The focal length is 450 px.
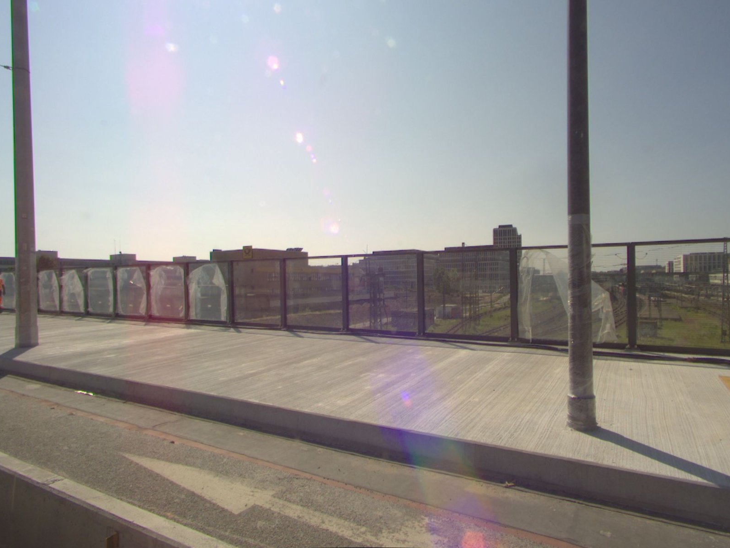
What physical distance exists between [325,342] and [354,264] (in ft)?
6.88

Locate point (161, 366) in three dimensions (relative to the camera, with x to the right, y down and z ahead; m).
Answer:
(-3.34, 1.45, 7.31)

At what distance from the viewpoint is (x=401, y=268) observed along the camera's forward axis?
1018 cm

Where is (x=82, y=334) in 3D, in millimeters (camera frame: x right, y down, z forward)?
(-7132, 1484, 11257)

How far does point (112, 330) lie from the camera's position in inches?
472

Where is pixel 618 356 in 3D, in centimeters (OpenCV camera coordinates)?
(409, 128, 721)

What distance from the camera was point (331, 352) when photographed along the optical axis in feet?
27.0

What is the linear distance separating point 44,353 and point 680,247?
11.8 metres

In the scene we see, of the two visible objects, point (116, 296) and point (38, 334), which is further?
point (116, 296)

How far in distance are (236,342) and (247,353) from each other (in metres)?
1.39

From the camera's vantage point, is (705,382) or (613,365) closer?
(705,382)

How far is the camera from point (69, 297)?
17942 millimetres

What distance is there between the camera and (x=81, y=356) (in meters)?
8.41

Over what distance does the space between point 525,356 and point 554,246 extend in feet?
7.44

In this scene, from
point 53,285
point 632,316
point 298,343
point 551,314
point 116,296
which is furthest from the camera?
point 53,285

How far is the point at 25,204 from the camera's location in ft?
32.4

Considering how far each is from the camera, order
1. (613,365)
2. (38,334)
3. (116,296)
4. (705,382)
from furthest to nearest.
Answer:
(116,296) → (38,334) → (613,365) → (705,382)

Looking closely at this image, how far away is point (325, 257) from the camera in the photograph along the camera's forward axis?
36.9 ft

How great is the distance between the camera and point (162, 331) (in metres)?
11.7

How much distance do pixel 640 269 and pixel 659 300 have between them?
59 cm

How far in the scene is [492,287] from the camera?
9020 mm

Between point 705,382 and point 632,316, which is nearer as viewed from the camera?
point 705,382

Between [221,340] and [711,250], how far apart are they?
937 cm
